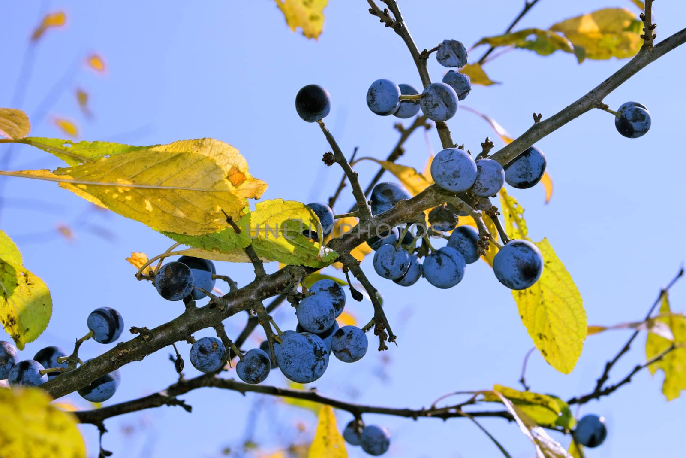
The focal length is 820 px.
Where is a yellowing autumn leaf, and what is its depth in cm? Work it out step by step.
Position in the image: (165, 184)
Endpoints: (5, 174), (264, 188)
Size in pixels = √((264 - 5)² + (188 - 174)²) = 259 px
True size ≈ 6.2 cm
Depth = focal length × true size / size in pixels = 820 × 6.2 / 259 = 19.6 cm
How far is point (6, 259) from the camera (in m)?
0.218
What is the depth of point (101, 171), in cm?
19.5
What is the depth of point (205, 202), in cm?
19.6
